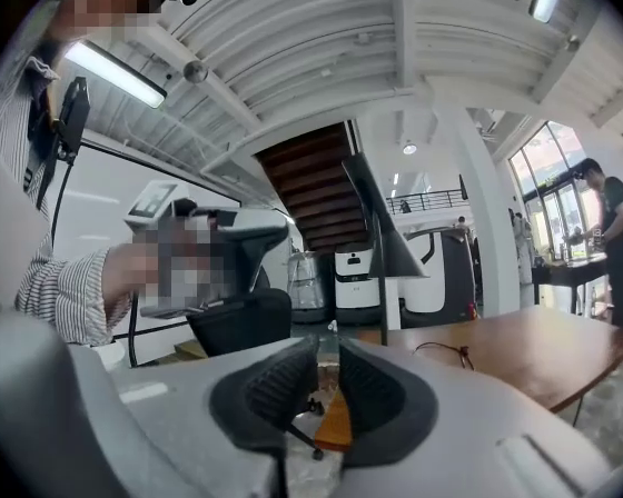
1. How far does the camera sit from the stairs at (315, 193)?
2.625 meters
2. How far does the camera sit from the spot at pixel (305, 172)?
2.393 meters
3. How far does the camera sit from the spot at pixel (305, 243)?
3.535 meters
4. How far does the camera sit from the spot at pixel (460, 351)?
0.379 meters
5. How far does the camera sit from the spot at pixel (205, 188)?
1.097 meters
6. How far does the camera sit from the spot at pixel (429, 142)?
5.094 meters
